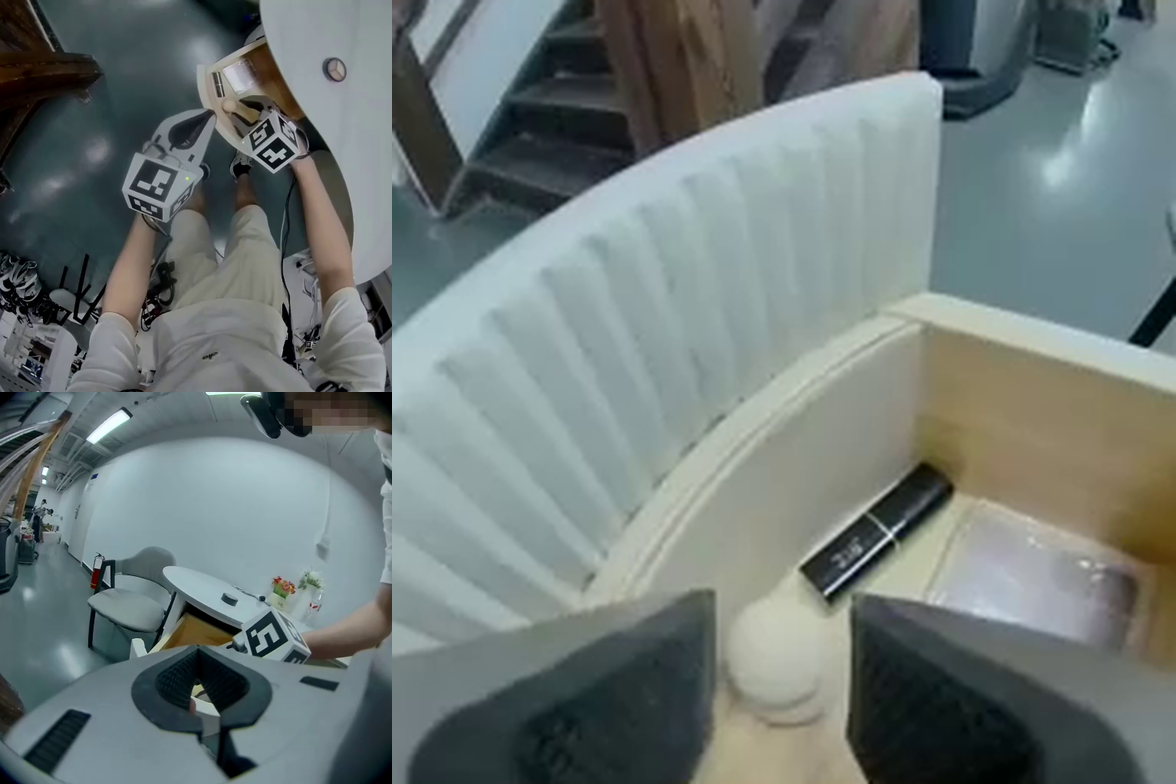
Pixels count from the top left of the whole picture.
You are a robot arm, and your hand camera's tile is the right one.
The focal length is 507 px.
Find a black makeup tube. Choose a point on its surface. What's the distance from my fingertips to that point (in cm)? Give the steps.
Where the fingertips would meet: at (754, 585), depth ≈ 10.7 cm
Black makeup tube: at (880, 528), depth ≈ 20.5 cm
Forward = object depth − fingertip depth = 20.5 − 10.7 = 9.8 cm
Right of the fingertips ≈ 4.7 cm
Down from the fingertips ≈ 2.4 cm
Distance = √(forward² + right² + down²) = √(9.8² + 4.7² + 2.4²) = 11.1 cm
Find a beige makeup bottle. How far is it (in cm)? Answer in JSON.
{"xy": [778, 654], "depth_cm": 17.8}
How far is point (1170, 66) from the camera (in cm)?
221.1
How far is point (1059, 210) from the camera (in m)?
1.31
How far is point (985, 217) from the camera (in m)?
1.31
